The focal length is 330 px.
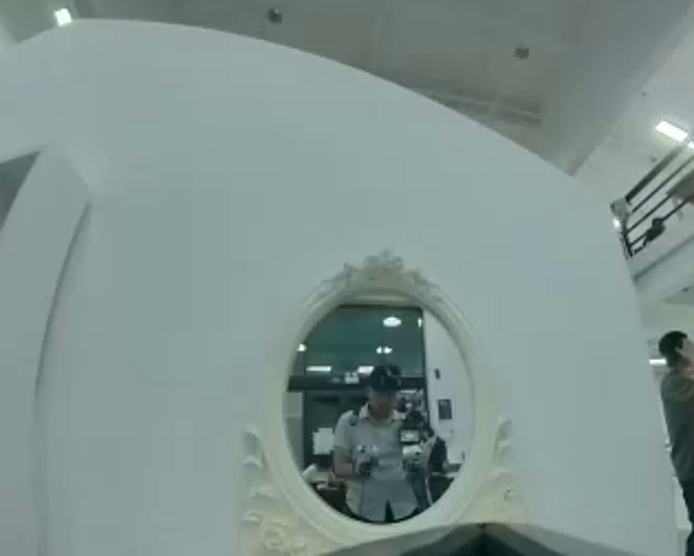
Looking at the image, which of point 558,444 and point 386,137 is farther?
point 386,137

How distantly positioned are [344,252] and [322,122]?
527 mm

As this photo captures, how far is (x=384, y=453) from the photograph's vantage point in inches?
26.44

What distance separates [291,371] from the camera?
0.759 m

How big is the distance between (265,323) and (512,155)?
3.401 ft

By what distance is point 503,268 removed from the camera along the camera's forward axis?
89.3 cm

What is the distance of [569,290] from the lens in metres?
0.864

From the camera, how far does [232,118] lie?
3.810 ft

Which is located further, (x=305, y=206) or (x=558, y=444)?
(x=305, y=206)

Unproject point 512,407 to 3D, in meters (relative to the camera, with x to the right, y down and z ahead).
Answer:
(0.382, 0.303, 0.681)

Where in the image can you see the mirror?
(380, 415)

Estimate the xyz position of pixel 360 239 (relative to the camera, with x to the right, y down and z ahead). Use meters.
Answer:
(0.033, -0.102, 0.923)

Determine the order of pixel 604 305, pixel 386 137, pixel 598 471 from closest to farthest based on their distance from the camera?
pixel 598 471
pixel 604 305
pixel 386 137

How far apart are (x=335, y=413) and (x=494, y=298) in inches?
20.01

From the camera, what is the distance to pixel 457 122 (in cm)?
122.6

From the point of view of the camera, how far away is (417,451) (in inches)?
26.33

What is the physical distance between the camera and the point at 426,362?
768 mm

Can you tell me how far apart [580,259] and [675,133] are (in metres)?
2.815
